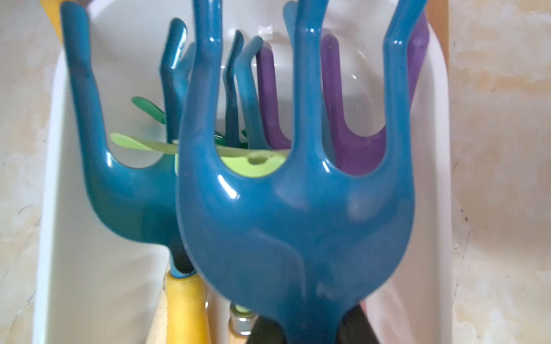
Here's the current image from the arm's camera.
Operator: For my depth test, please say which of the surface at (349, 296) and the box at (70, 270) is the farther object.
Robot: The box at (70, 270), I'd say.
